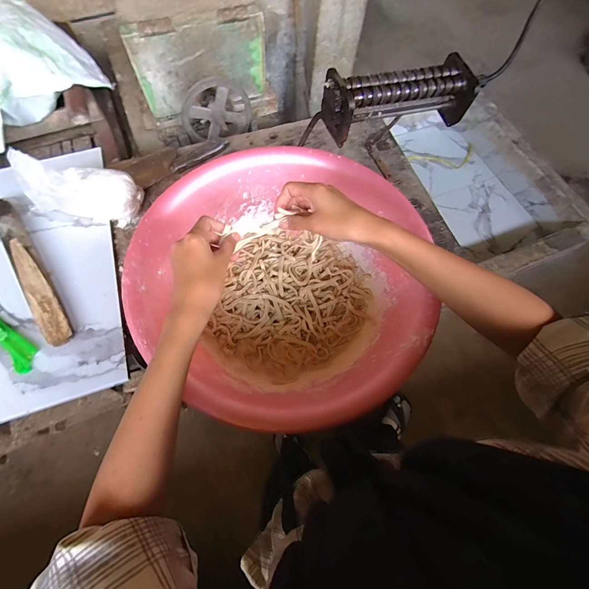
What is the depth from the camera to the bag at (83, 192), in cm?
52.2
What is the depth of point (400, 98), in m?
0.351
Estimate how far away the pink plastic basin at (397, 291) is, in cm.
45.9
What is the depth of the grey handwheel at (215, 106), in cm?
86.1
